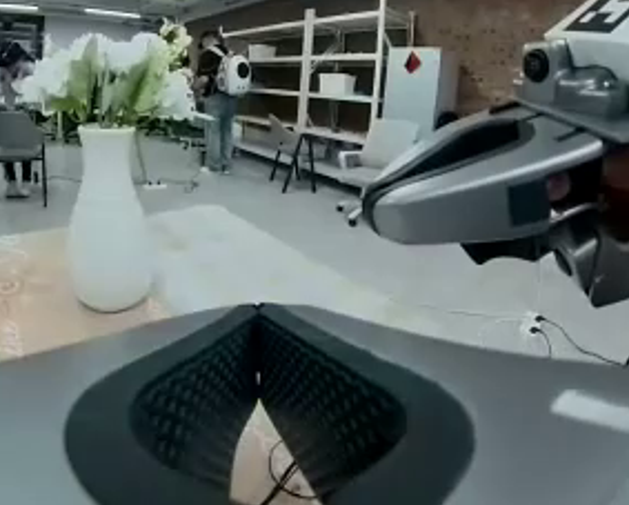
- deeper object, the surface at (287, 214) vs the surface at (314, 245): The surface at (287, 214).
- the surface at (438, 256) depth from viewpoint: 2.48m.
- est. distance the surface at (356, 107) to the surface at (314, 245): 1.89m.
